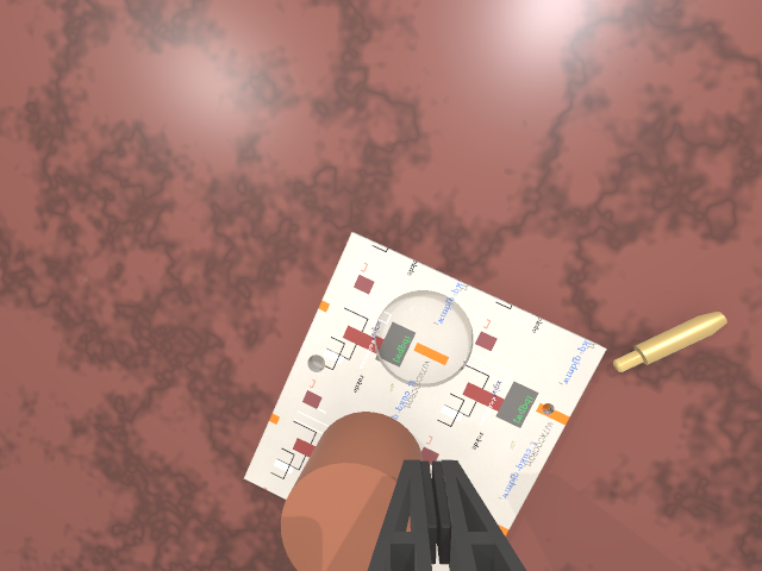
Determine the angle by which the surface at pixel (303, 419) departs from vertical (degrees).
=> 90
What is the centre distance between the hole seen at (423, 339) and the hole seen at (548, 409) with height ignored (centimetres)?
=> 5.9
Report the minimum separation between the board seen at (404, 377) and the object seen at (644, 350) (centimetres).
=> 0.7
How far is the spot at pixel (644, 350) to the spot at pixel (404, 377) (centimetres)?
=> 9.9
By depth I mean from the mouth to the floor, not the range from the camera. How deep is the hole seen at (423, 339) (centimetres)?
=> 0.5
